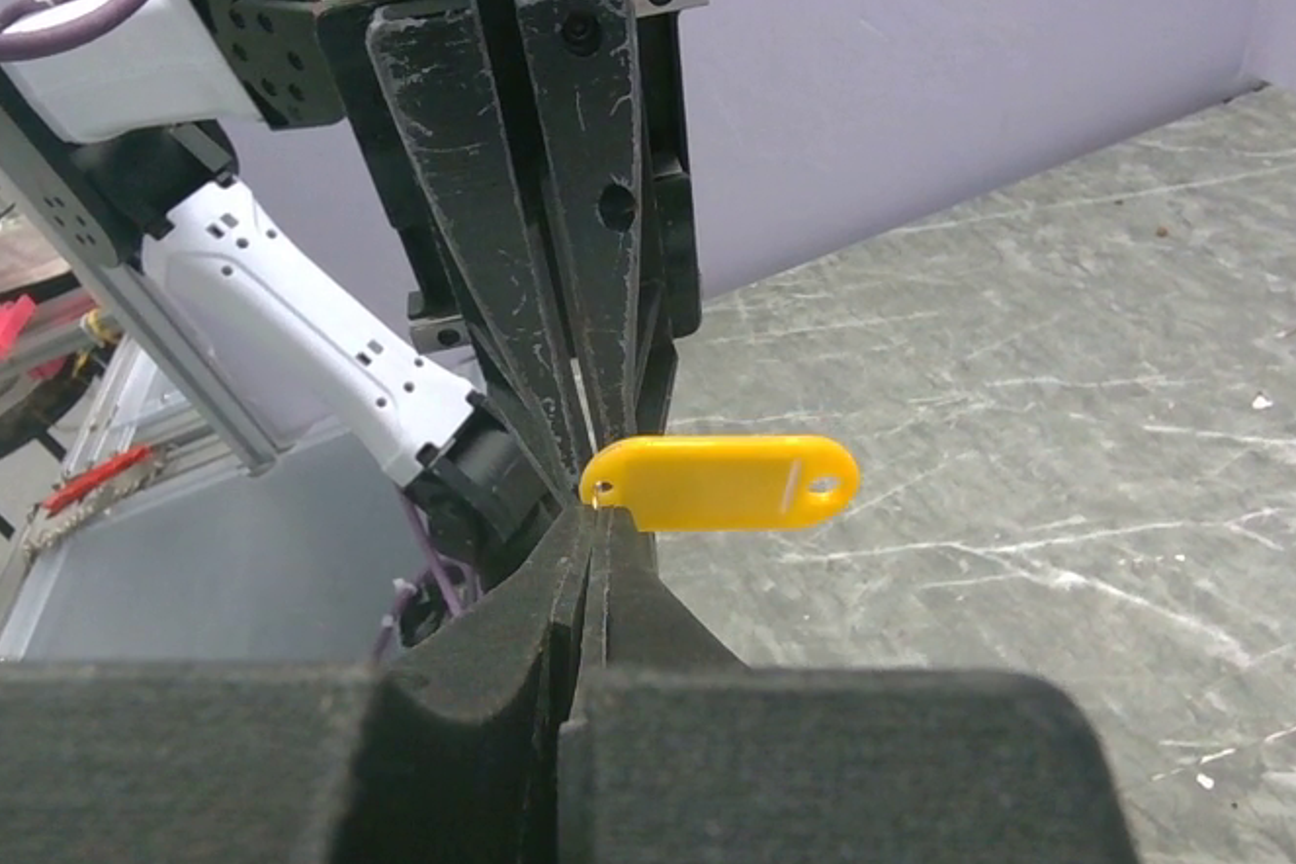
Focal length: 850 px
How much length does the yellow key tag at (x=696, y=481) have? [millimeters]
48 millimeters

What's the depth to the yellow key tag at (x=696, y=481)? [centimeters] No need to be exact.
14 centimeters

